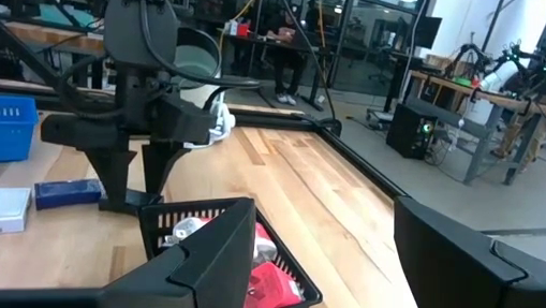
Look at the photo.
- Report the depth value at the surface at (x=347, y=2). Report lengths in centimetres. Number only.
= 392.1
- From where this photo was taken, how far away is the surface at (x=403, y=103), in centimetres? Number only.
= 333.5
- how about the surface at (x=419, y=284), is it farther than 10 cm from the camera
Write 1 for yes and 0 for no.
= 0
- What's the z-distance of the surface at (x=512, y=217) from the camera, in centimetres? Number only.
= 242.1
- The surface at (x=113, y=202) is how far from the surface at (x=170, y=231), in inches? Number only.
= 3.9
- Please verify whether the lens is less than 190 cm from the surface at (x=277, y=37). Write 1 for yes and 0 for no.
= 0
